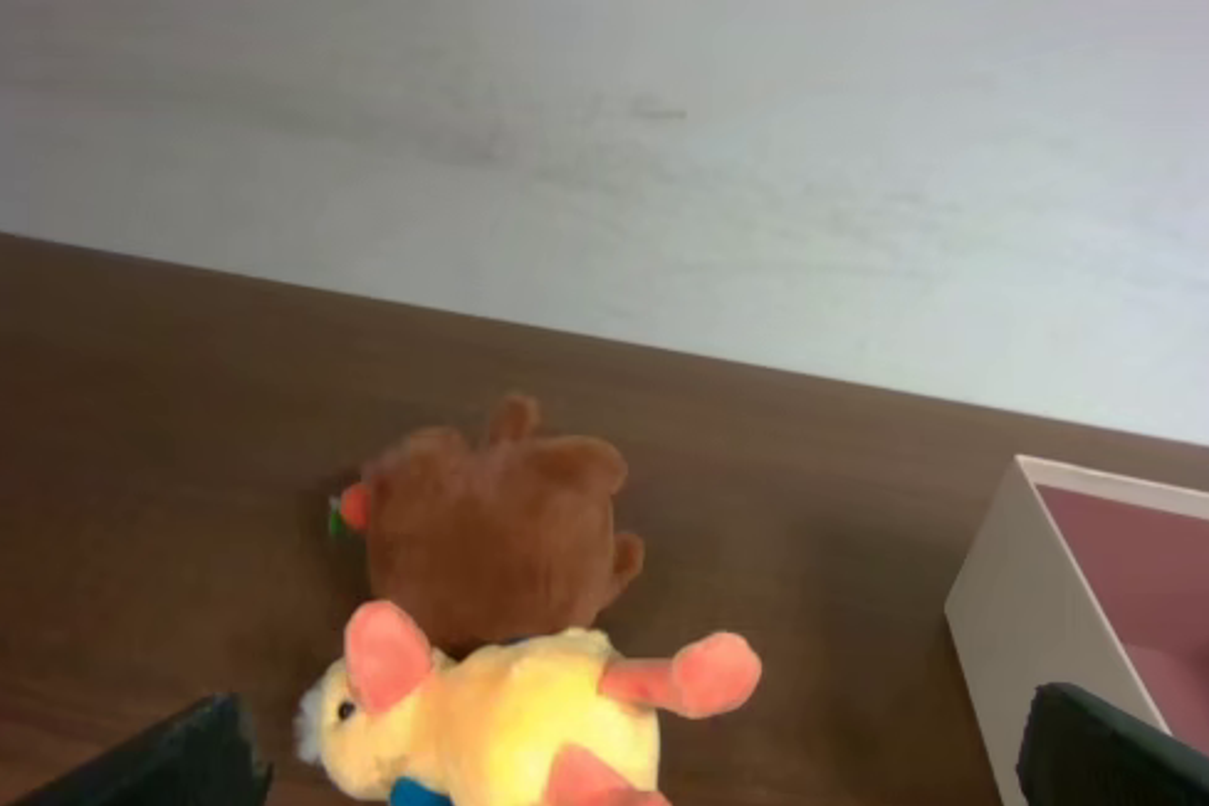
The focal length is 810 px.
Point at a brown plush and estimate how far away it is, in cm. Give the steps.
Location: (503, 559)
Edges: (371, 580), (625, 481)
Size in the image = √((625 − 371)² + (580 − 481)²) = 273 px
Actual size ≈ 10.3 cm
Depth = focal length × actual size / size in the image = 810 × 10.3 / 273 = 30.6 cm
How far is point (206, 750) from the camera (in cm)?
8.5
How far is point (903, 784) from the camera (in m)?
0.307
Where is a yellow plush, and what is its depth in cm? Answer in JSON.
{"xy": [503, 742], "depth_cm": 21.9}
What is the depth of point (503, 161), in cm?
56.8
